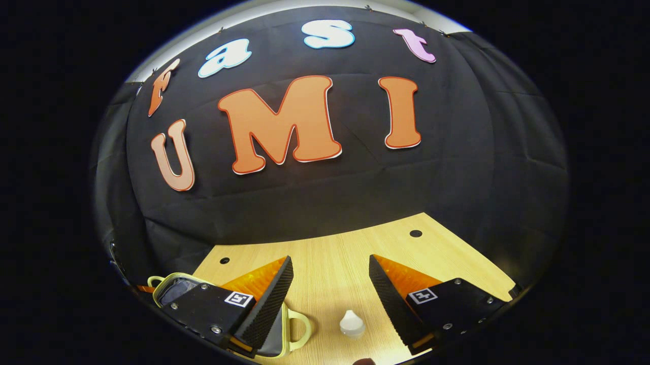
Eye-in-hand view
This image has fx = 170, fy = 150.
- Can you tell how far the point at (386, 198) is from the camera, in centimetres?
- 60.0 cm
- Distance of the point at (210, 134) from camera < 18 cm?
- no
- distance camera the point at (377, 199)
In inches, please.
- 23.4 in
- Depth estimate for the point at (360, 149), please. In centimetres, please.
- 49.6 cm
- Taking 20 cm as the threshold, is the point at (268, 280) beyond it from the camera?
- no
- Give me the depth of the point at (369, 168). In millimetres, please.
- 529 mm
